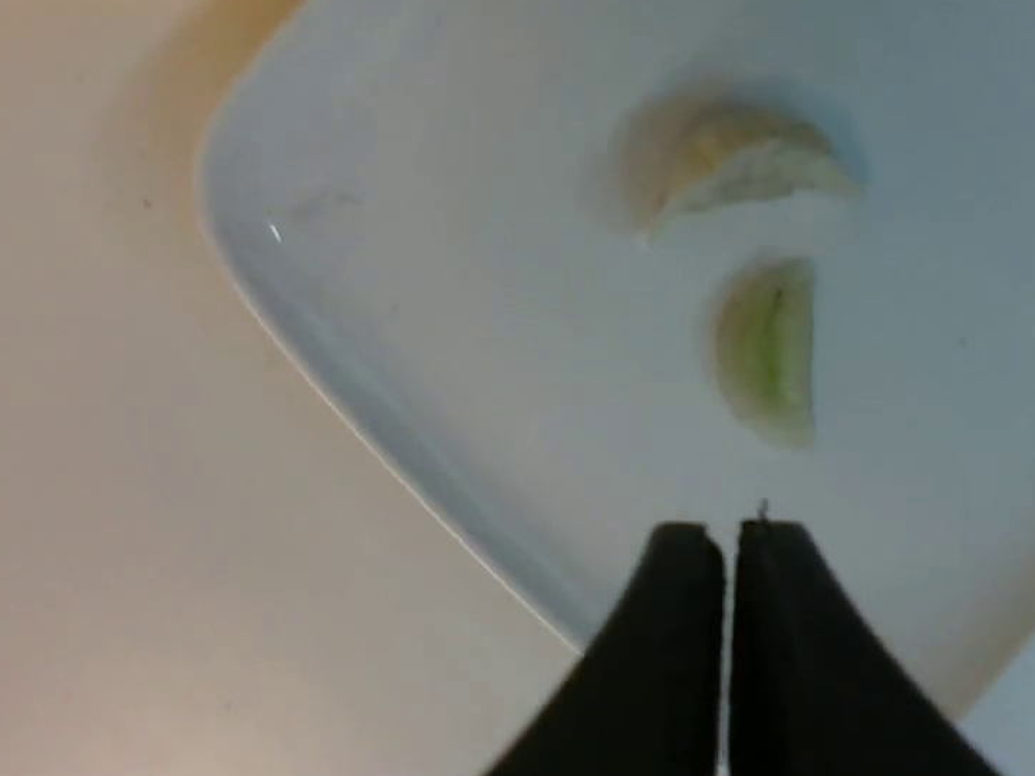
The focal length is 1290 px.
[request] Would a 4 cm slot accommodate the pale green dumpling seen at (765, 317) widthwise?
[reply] yep
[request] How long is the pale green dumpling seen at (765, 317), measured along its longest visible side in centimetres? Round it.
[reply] roughly 4 cm
